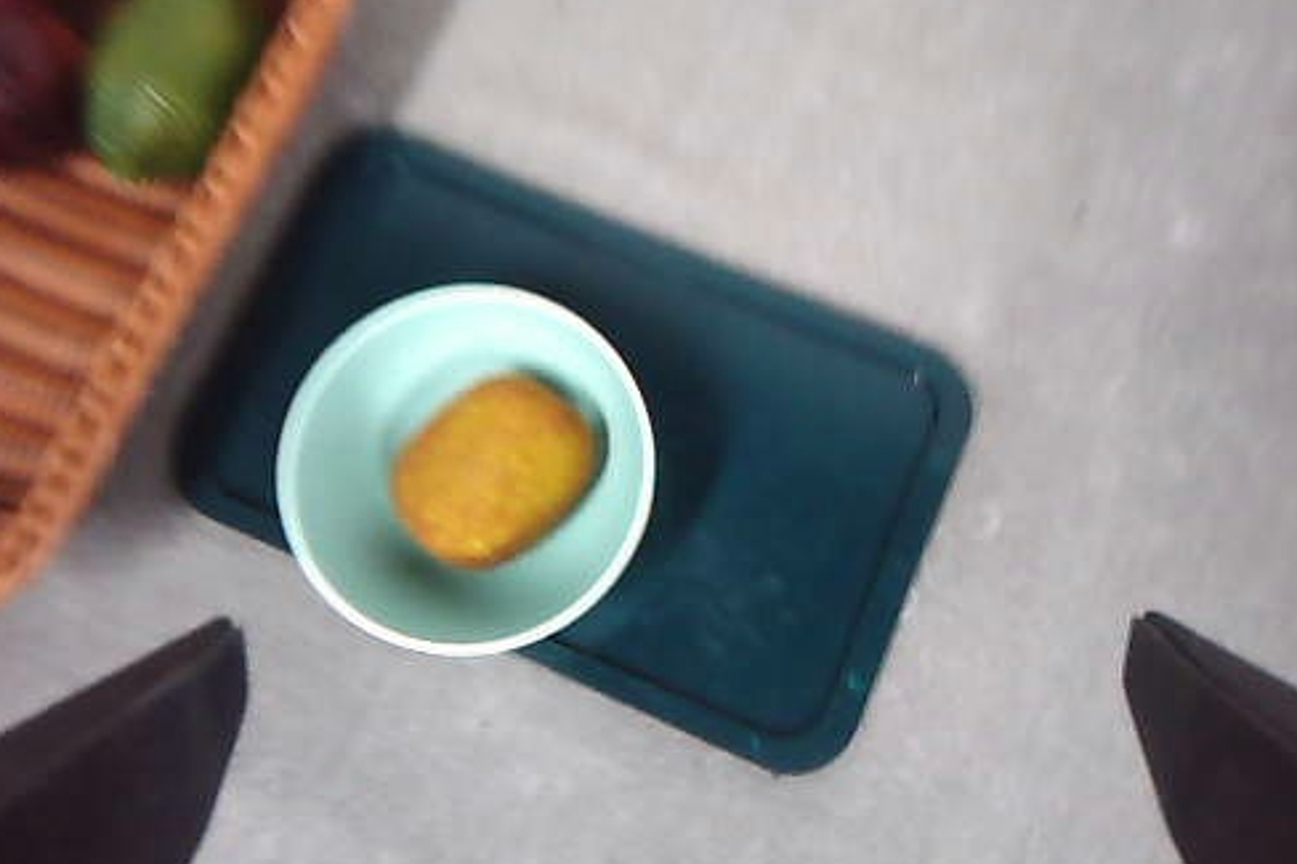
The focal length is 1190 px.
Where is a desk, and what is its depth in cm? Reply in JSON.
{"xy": [1144, 81], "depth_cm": 48.3}
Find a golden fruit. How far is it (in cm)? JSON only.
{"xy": [498, 469], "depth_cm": 39.9}
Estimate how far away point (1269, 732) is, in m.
0.096
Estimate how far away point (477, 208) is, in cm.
46.8
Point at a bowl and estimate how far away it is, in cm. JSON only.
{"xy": [341, 533], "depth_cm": 39.8}
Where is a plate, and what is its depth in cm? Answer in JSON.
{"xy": [811, 503], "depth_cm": 43.9}
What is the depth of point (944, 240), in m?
0.467
